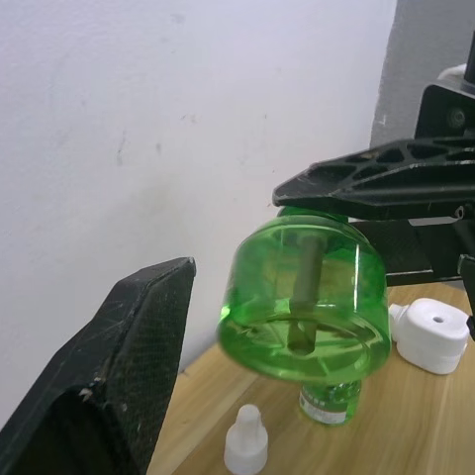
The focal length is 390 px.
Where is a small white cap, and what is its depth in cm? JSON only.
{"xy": [245, 450], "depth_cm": 24.1}
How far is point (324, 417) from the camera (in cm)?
27.8
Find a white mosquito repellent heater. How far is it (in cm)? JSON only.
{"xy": [430, 333], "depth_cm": 33.9}
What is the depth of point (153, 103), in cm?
24.8
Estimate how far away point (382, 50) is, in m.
0.626
